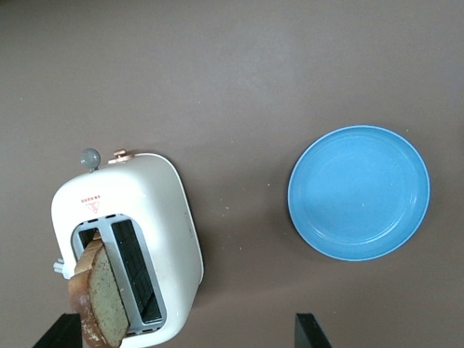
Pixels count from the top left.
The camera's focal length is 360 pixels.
Question: From the camera's view, to which side is the toaster displaced from the gripper, left or right?
Answer: Left.

Question: Which side edge of the frame is the toaster closest to: left or right?
Answer: Left.

